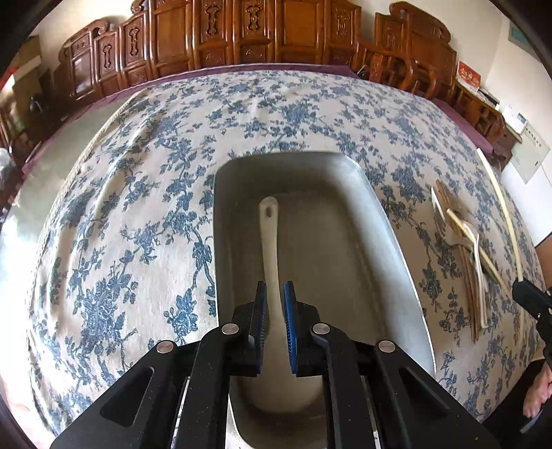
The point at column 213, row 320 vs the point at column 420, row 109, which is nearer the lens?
The point at column 213, row 320.
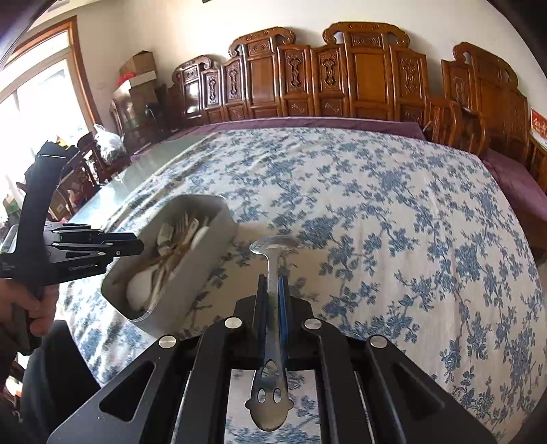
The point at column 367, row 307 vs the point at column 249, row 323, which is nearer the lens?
The point at column 249, row 323.
